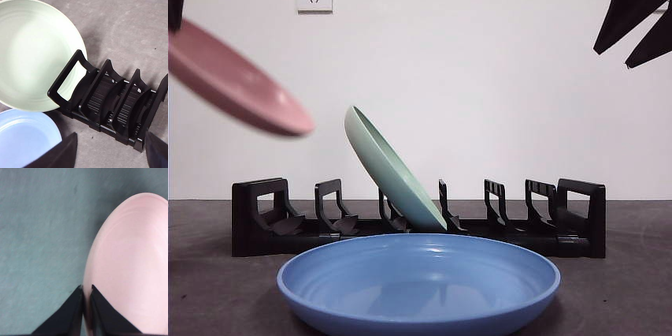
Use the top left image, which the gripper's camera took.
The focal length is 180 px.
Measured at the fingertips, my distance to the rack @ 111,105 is 21.9 cm.
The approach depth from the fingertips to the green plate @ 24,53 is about 22.7 cm.
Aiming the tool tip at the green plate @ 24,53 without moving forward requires 15.7 cm left and 2.3 cm up.
